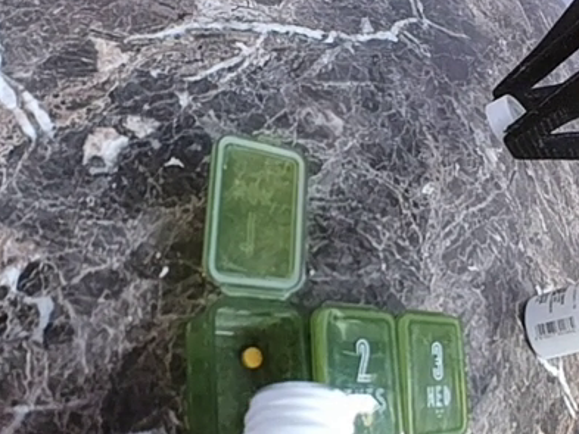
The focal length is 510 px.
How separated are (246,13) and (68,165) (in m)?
0.10

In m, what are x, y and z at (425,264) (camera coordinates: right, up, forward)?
(0.054, -0.018, 0.197)

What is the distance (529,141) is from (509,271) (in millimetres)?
65

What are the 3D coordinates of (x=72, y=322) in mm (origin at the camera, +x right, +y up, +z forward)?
(-55, -26, 118)

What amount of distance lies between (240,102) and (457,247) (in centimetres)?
11.0

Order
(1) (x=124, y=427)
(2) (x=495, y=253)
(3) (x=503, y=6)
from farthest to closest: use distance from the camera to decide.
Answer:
1. (3) (x=503, y=6)
2. (2) (x=495, y=253)
3. (1) (x=124, y=427)

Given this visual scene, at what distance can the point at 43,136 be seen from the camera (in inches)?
5.23

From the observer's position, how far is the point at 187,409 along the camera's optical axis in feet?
0.41

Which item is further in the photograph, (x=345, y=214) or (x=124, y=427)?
(x=345, y=214)

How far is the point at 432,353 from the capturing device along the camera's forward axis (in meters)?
0.14

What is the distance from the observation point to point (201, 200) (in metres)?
0.15

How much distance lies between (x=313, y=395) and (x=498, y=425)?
135 millimetres

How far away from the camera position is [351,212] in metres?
0.18

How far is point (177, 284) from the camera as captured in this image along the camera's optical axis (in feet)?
0.45

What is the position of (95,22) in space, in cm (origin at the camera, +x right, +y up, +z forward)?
(-6.6, 6.7, 15.6)

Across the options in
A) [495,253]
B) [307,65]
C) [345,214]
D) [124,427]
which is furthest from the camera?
[495,253]

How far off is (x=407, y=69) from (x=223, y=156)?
150mm

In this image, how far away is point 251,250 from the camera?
0.13m

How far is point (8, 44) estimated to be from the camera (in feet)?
0.45

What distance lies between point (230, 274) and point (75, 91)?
2.99 inches

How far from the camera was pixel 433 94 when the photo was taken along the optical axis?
250 millimetres

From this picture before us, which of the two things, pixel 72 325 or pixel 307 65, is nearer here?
pixel 72 325
